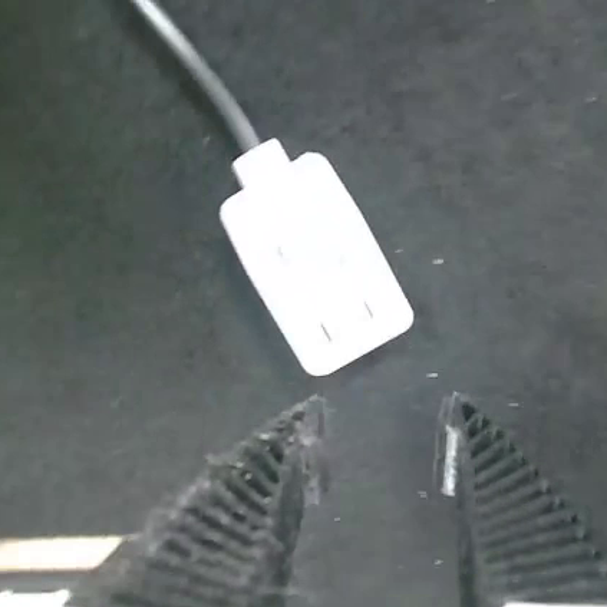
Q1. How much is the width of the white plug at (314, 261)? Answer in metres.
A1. 0.033m.

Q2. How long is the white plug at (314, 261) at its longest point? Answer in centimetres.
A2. 5.9cm.

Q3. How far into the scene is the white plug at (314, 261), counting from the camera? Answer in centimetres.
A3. 16.7cm.

